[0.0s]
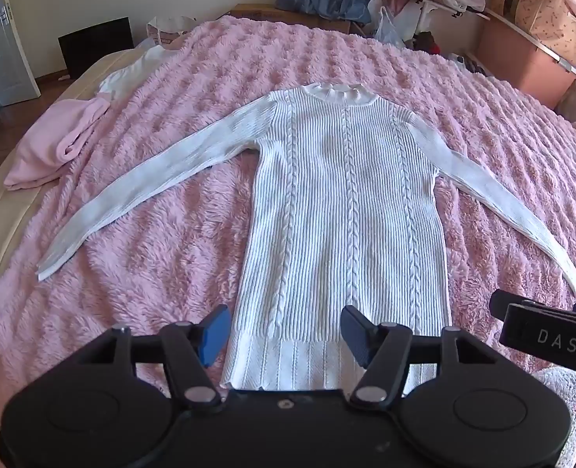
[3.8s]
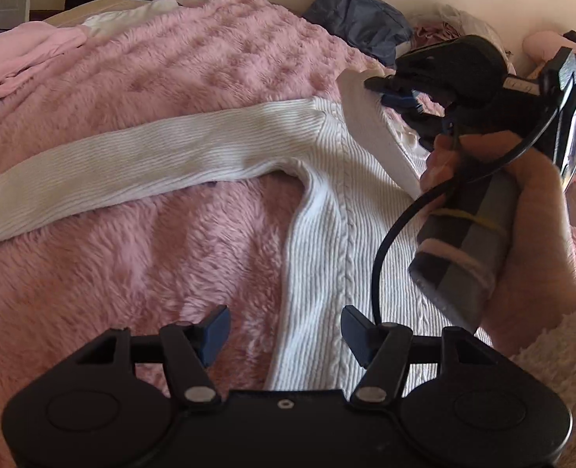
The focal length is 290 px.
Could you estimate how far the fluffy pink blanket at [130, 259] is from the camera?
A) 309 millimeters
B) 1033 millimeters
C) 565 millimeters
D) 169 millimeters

D

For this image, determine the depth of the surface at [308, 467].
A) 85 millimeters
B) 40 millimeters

B

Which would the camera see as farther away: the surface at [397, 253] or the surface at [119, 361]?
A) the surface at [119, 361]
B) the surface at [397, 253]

B

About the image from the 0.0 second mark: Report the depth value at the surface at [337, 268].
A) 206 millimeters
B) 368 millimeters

B

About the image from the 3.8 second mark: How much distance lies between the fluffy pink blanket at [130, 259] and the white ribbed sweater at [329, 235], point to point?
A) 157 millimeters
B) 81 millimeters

A

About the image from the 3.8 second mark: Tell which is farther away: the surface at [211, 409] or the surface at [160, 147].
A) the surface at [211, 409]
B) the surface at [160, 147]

B

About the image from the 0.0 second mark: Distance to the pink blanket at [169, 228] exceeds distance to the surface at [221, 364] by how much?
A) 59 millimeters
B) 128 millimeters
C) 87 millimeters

C

